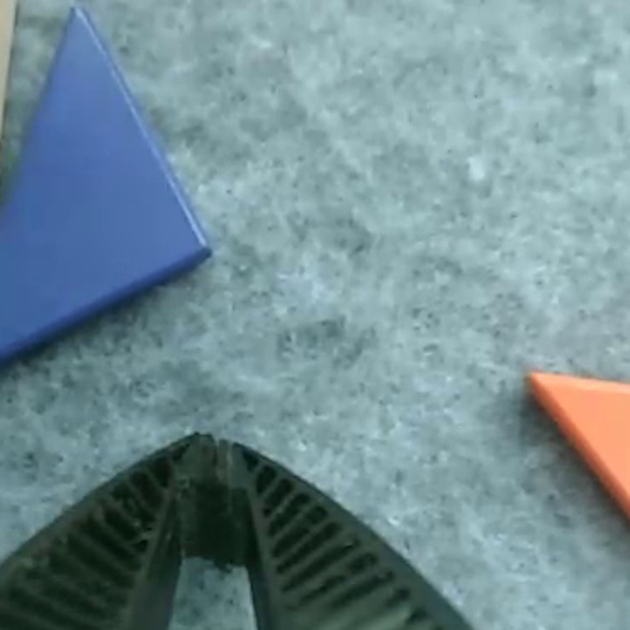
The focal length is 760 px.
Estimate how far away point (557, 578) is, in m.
0.13
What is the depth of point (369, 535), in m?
0.10
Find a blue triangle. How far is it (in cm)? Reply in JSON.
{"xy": [78, 211], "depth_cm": 12.3}
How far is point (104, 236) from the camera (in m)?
0.12
